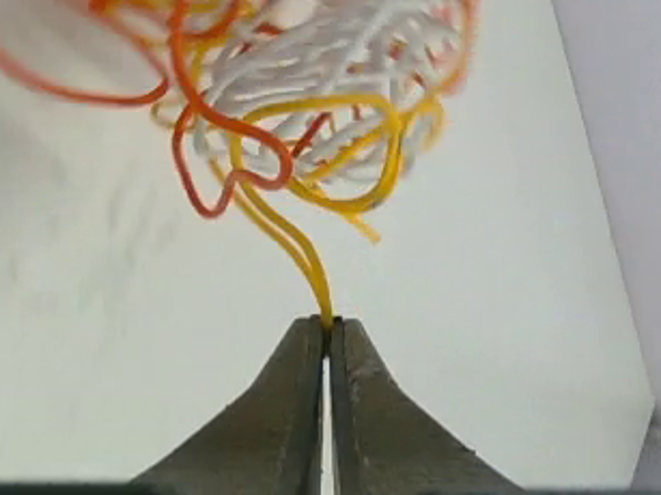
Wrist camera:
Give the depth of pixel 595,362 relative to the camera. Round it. Somewhere near 26 inches.
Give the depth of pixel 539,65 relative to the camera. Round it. Somewhere near 17 inches.
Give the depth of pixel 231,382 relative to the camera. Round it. Somewhere near 10 inches.
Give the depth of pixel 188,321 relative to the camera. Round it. Somewhere near 9 inches.
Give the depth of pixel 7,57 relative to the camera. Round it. Somewhere near 7 inches.
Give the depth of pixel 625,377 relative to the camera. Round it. Somewhere near 30 inches.
